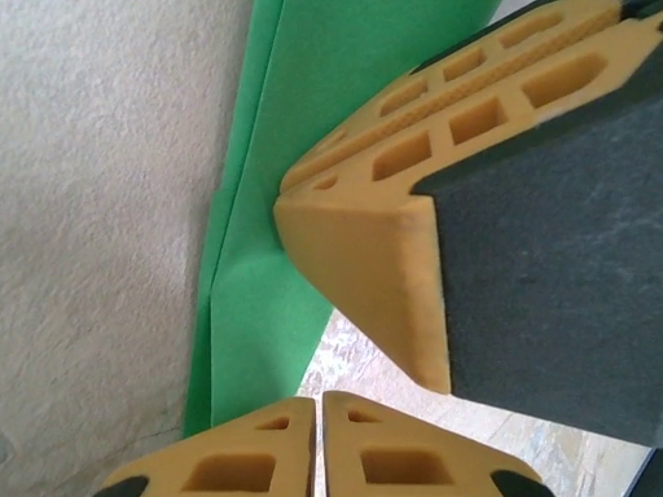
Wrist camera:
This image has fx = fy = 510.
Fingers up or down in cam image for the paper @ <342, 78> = up
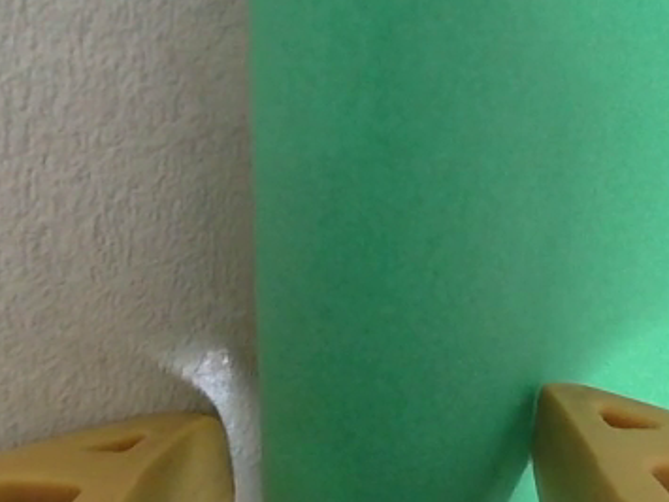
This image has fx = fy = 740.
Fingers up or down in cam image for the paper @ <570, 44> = up
